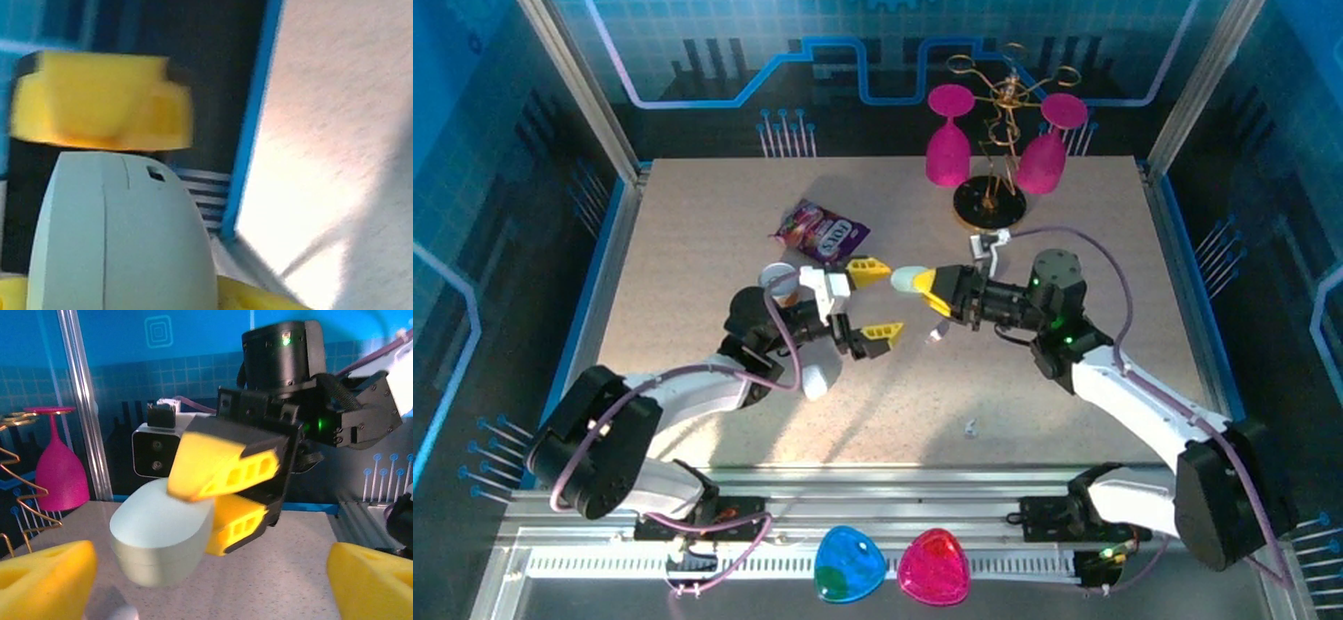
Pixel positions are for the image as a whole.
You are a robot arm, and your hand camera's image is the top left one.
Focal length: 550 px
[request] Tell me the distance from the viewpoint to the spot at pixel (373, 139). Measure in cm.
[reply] 49.2 centimetres
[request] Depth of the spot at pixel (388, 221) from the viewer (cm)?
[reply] 46.4 centimetres
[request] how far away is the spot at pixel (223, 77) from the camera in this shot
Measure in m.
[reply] 0.779 metres
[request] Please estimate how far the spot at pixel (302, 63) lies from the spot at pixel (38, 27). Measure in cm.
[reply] 34.0 centimetres
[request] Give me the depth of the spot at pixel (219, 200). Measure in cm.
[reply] 82.1 centimetres
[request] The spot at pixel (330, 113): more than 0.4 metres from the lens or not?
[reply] yes
